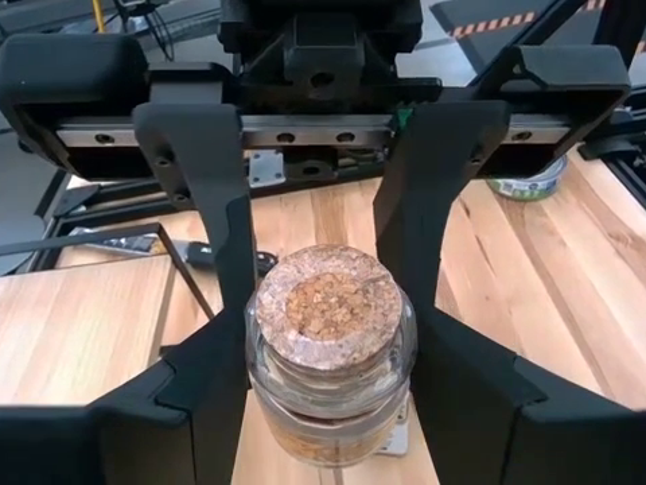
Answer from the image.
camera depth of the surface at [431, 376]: 87 mm
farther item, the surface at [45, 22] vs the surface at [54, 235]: the surface at [45, 22]
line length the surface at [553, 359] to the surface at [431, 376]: 374 mm
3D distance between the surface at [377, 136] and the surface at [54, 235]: 597 mm
